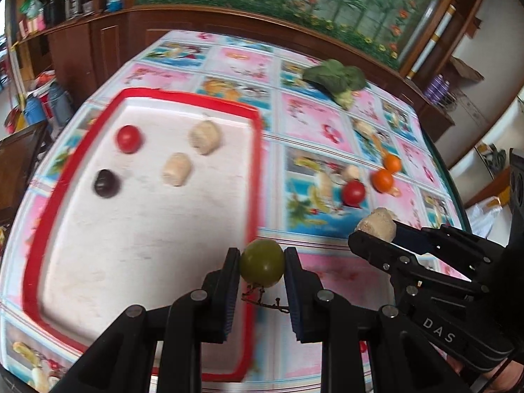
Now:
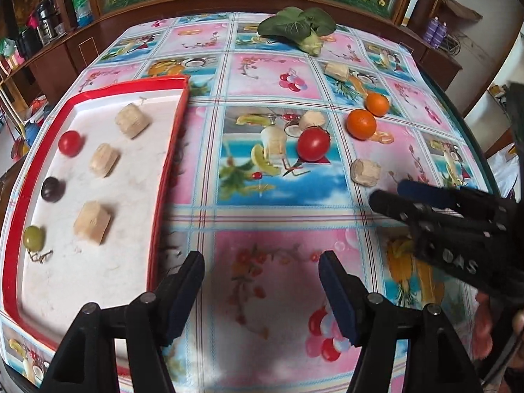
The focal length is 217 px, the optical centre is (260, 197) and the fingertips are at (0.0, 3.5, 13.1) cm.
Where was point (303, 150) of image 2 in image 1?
[347, 197]
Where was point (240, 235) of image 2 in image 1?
[306, 257]
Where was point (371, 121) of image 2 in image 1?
[391, 180]
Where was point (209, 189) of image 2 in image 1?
[279, 217]
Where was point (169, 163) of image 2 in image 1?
[253, 190]
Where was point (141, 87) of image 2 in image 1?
[209, 105]
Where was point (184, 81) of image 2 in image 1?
[255, 113]
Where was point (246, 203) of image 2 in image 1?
[307, 232]
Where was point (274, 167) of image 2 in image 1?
[325, 206]
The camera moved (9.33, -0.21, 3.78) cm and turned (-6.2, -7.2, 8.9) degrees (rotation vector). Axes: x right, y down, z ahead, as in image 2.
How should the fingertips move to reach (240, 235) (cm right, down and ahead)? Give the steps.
Same point in image 1: (306, 257)
Lens distortion: small
Corrected for the turn = (306, 257) rotated by (6.2, 7.2, -8.9) degrees = (341, 224)
Disparity in x = 341 − 240 = 101 px
Pixels from centre = 341 − 260 = 81 px
Depth = (focal length × move right − pixels from centre × move ahead) / disparity = (217 × 9.33 − 81 × 3.78) / 101 = (2024.61 − 306.18) / 101 = 1718.43 / 101 = 17.0 cm
Right of the camera = (x − centre x) × depth / focal length = (240 − 260) × 17.0 / 217 = -1.6 cm
Down from the camera = (y − centre y) × depth / focal length = (235 − 197) × 17.0 / 217 = 3.0 cm
From the fingertips = (right, down, depth) − fingertips = (-1.6, 3.0, 17.0) − (0.0, 3.5, 13.1) = (-1.6, -0.5, 3.9) cm
Between the fingers? no
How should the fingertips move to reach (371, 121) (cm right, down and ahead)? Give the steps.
Same point in image 1: (391, 180)
Lens distortion: too large to triangulate
Depth ≈ 20.4 cm
Right of the camera ≈ 12.1 cm
Down from the camera ≈ -8.3 cm
From the fingertips = (right, down, depth) − fingertips = (12.1, -8.3, 20.4) − (0.0, 3.5, 13.1) = (12.1, -11.8, 7.3) cm
Between the fingers? no
